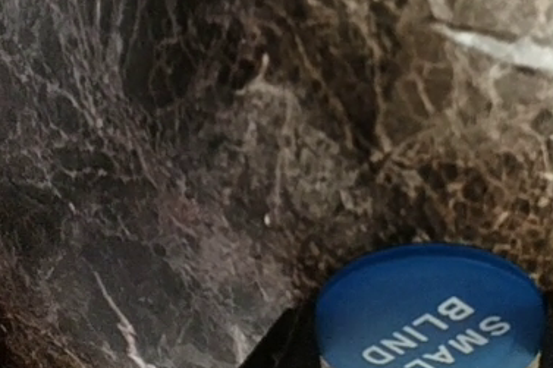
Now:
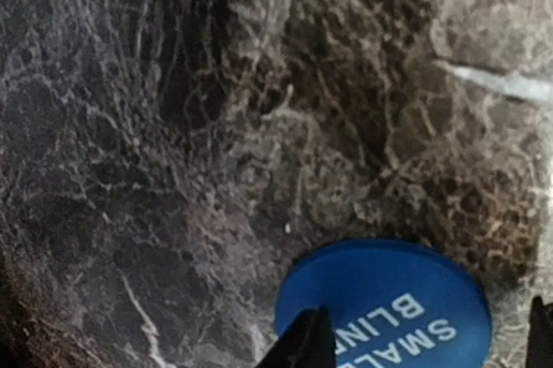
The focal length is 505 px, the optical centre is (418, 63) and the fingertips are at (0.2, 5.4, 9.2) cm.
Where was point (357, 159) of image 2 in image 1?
[343, 140]
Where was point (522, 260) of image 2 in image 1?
[532, 255]
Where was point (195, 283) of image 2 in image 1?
[170, 279]
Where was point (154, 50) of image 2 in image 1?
[115, 18]
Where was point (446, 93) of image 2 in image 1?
[446, 62]
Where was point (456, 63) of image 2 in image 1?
[458, 28]
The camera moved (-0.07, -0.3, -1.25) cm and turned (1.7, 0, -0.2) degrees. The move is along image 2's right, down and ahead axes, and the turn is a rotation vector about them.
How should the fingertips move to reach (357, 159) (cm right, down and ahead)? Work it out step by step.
In image 1: (343, 140)
Lens distortion: small
Without the rotation = (343, 140) rotated by (-1.7, 0, 0.2) degrees = (342, 155)
Parallax in x = 342 − 357 = -15 px
Pixels from centre = 342 − 418 = -76 px
Depth = (focal length × move right − pixels from centre × move ahead) ÷ parallax = (505 × (-0.07) − (-76) × (-1.25)) ÷ (-15) = (-35.35 − 95) ÷ (-15) = -130.35 ÷ (-15) = 8.7 cm
Right of the camera = (x − centre x) × depth ÷ focal length = (357 − 418) × 8.7 ÷ 505 = -1.1 cm
Down from the camera = (y − centre y) × depth ÷ focal length = (159 − 63) × 8.7 ÷ 505 = 1.7 cm
Offset = (right, down, depth) − fingertips = (-1.1, 1.7, 8.7) − (0.2, 5.4, 9.2) = (-1.3, -3.7, -0.5) cm
Between the fingers? no
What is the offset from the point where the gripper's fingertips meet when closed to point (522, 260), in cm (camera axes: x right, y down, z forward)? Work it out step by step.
In image 1: (532, 255)
Lens distortion: too large to triangulate
Depth ≈ 9.9 cm
Right of the camera ≈ 2.2 cm
Down from the camera ≈ 4.1 cm
Offset = (right, down, depth) − fingertips = (2.2, 4.1, 9.9) − (0.2, 5.4, 9.2) = (2.0, -1.3, 0.7) cm
Between the fingers? maybe
